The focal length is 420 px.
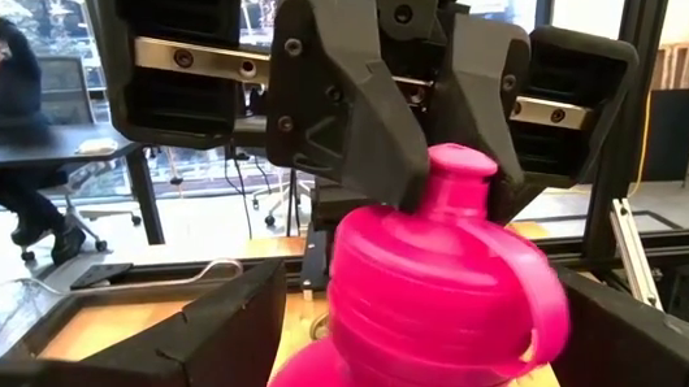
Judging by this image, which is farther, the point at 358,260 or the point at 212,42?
the point at 212,42

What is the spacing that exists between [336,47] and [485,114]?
44 mm

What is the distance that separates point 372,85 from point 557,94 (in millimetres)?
93

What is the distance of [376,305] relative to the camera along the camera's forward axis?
0.260 feet

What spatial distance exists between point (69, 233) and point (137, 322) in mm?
2617

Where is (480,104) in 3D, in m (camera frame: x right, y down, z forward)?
(0.036, -0.024, 0.111)

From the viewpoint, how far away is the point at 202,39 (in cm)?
14.2

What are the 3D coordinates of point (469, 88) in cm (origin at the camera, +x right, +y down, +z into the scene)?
(3.5, -2.9, 11.5)

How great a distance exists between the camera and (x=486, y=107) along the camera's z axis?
0.363 feet

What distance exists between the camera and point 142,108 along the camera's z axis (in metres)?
0.151

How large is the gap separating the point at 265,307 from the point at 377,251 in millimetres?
28

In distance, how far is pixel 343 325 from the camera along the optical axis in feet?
0.280

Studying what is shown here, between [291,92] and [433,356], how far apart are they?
0.091 meters

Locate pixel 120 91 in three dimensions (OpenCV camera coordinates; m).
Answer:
(-0.074, -0.033, 0.142)

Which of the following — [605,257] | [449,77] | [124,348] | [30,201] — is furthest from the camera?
[30,201]

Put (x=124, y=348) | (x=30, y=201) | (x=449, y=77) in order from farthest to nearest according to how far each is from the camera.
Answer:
(x=30, y=201)
(x=449, y=77)
(x=124, y=348)

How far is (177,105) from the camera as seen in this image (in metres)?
0.154

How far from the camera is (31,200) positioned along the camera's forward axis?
98.89 inches

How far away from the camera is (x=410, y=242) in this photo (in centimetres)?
8.2

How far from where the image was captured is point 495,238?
0.258ft

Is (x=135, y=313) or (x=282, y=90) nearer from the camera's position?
(x=282, y=90)

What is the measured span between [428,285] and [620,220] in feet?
1.828

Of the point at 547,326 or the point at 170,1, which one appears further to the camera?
the point at 170,1
